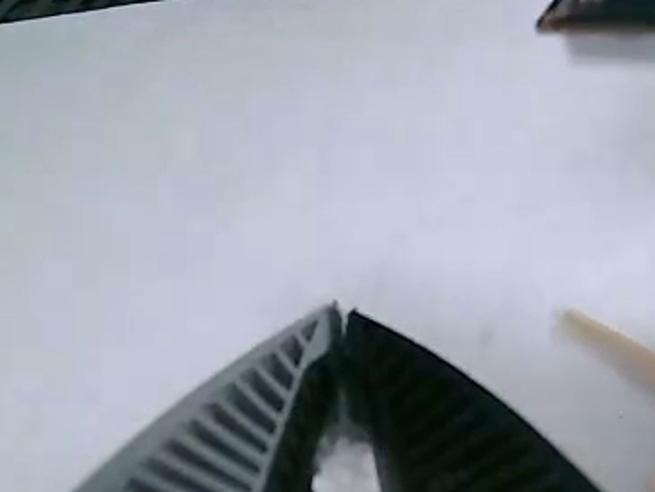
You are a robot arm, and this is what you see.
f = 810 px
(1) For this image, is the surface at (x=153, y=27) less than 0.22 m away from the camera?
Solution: no
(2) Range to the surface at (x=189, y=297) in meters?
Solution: 0.321
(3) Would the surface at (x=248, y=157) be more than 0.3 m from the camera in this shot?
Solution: yes
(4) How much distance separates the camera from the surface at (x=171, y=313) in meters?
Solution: 0.318
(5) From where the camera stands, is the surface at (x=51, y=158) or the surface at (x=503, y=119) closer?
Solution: surface at (x=503, y=119)
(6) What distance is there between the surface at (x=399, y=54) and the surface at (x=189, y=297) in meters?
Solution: 0.169
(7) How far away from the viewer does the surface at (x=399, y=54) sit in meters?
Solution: 0.405
